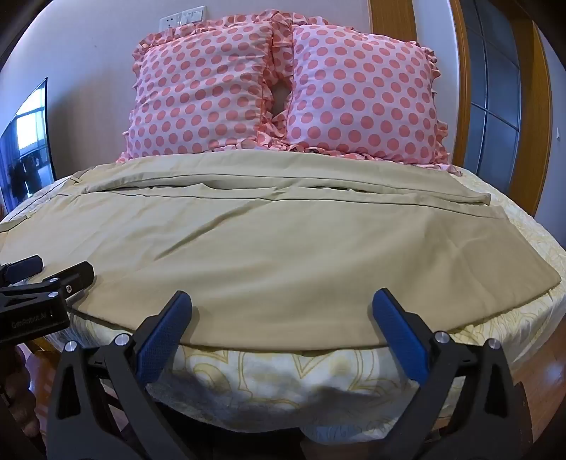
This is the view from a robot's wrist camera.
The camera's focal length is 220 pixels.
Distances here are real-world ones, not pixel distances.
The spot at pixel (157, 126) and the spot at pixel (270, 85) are 0.33 meters apart.
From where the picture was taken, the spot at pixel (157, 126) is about 0.49 meters away.
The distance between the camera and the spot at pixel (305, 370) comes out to 0.09 meters.
